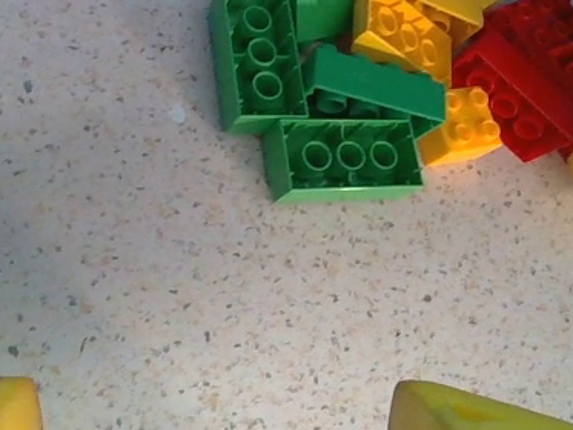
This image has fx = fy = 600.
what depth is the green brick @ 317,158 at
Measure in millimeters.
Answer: I'd say 255 millimeters.
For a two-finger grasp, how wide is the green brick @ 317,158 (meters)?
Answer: Just about 0.035 meters.
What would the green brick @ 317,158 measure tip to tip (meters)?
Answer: It comes to about 0.068 meters.
